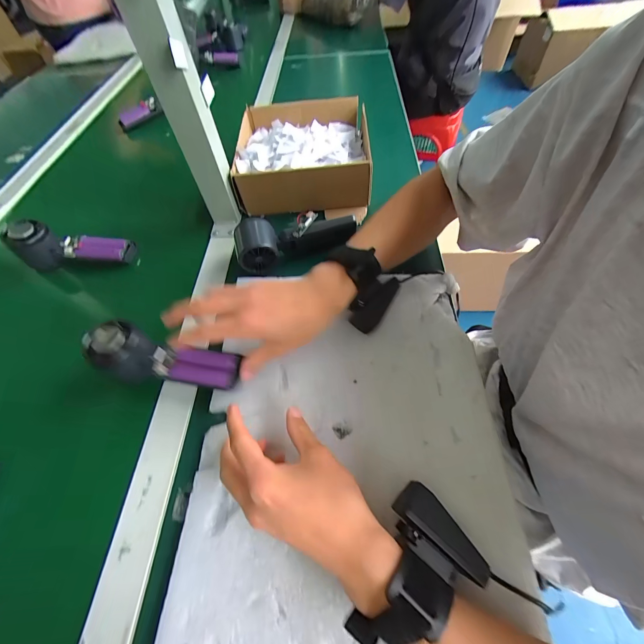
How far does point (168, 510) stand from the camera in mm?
274

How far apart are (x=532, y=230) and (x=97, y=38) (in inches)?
51.33

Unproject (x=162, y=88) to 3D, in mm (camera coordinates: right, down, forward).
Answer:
(-172, -252, 326)

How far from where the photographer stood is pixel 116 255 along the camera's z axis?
1.439 ft

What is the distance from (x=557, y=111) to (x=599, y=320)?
0.497 feet

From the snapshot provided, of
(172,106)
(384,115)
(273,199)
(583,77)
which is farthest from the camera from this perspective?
(384,115)

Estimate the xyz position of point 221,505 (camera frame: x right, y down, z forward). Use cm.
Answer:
(-8.9, 16.2, 26.6)

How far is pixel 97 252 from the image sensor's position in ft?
1.421

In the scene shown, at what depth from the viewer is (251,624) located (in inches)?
8.75

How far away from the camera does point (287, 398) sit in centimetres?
31.6

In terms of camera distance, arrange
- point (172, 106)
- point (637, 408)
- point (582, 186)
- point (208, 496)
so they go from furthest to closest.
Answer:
point (172, 106) > point (208, 496) > point (582, 186) > point (637, 408)

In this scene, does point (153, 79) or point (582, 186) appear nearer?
point (582, 186)

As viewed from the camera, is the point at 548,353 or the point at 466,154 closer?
the point at 548,353

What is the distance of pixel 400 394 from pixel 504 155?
23.7 centimetres

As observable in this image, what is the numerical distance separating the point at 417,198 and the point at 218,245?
0.944 feet

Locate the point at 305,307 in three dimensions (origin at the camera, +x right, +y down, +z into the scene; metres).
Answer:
(-0.016, -0.014, 0.288)

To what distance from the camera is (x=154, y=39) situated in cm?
28.2

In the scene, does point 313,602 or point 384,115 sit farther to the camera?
point 384,115

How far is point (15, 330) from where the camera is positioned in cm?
50.1

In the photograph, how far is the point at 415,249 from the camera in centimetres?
36.8

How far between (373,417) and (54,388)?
1.916ft

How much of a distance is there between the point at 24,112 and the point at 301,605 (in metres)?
1.546

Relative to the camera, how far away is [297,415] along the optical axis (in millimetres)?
270
